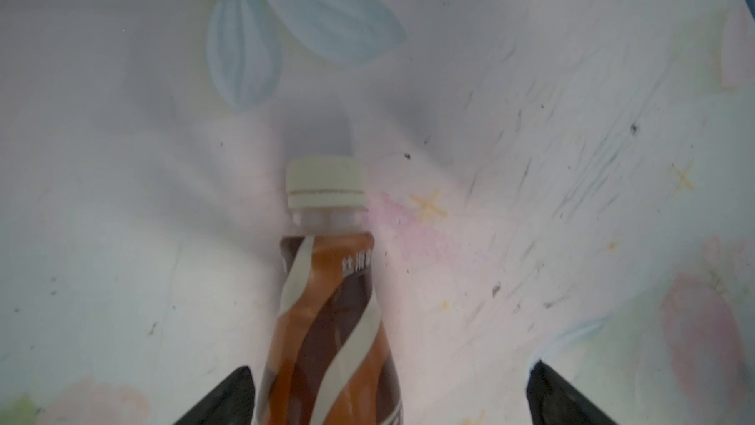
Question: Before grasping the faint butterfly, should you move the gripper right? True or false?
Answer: False

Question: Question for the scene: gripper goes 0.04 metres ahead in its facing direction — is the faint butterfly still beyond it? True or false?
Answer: True

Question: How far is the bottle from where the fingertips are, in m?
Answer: 0.024 metres from the fingertips.

